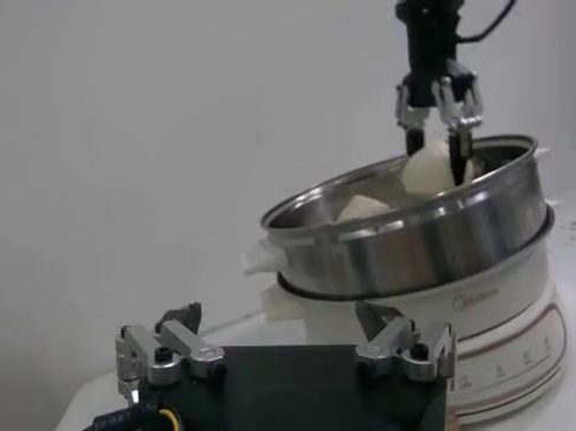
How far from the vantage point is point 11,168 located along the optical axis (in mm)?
627

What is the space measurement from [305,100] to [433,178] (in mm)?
346

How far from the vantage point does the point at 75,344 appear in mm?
694

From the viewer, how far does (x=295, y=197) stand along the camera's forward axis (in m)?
0.53

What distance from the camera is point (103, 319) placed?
0.70m

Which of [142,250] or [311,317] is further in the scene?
[142,250]

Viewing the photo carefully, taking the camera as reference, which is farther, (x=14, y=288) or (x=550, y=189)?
(x=550, y=189)

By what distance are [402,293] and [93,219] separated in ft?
1.85

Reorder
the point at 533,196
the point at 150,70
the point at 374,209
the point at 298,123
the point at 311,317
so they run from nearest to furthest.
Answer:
the point at 533,196 → the point at 311,317 → the point at 374,209 → the point at 150,70 → the point at 298,123

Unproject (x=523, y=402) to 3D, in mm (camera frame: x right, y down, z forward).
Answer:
(205, 163, 349)

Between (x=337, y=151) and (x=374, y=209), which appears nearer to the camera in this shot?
(x=374, y=209)

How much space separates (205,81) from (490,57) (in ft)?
1.81

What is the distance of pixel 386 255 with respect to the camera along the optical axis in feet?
1.05

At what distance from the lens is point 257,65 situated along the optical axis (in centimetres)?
68.8

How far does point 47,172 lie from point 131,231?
17.5 centimetres

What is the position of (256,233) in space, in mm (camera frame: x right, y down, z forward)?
(-62, 35, 736)

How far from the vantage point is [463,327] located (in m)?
0.33

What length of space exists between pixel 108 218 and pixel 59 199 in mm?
90

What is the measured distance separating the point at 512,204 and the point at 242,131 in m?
0.48

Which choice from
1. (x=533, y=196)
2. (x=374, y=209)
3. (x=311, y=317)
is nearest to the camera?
(x=533, y=196)

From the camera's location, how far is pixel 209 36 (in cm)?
66.3

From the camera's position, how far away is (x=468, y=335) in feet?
1.10

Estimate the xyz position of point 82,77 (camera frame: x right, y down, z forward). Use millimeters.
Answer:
(-350, -235, 630)
